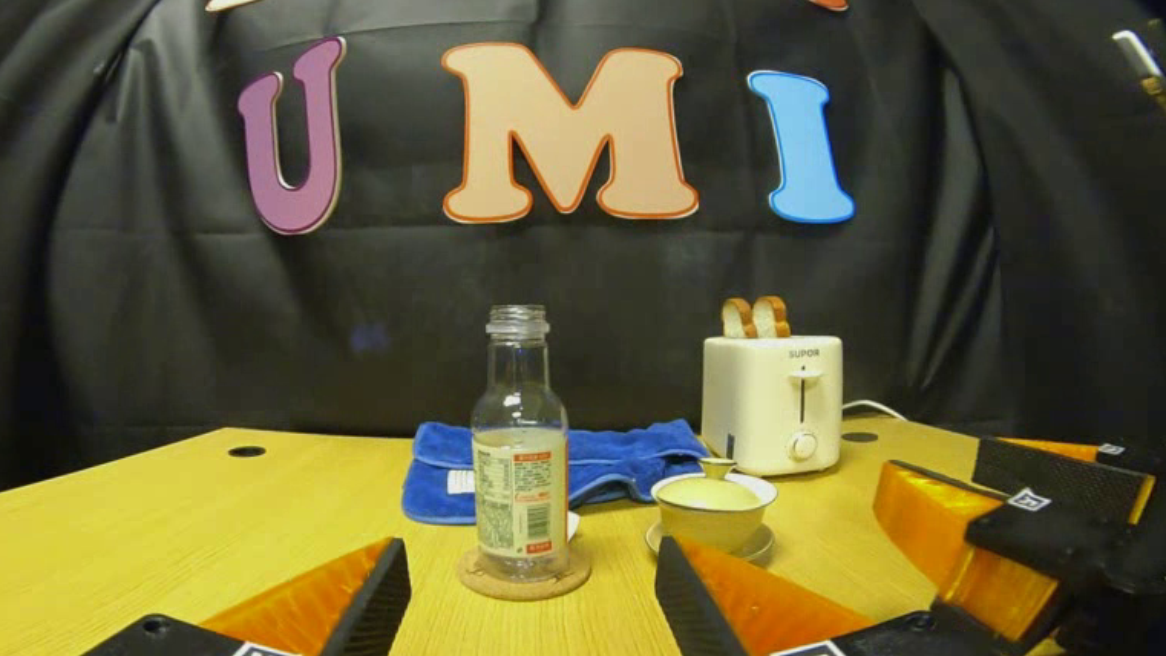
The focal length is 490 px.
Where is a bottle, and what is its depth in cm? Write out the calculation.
Position in the image: (517, 411)
Edge pixels: (474, 444), (566, 441)
Size in pixels = √((566 − 474)² + (444 − 441)²) = 92 px
Physical size ≈ 5.3 cm
Depth = focal length × physical size / size in pixels = 490 × 5.3 / 92 = 28.2 cm
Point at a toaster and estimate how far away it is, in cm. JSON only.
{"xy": [769, 422], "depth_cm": 44.0}
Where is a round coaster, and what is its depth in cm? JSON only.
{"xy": [517, 590], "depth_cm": 26.4}
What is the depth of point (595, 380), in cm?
65.4
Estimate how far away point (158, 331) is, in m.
0.646
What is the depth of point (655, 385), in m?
0.653
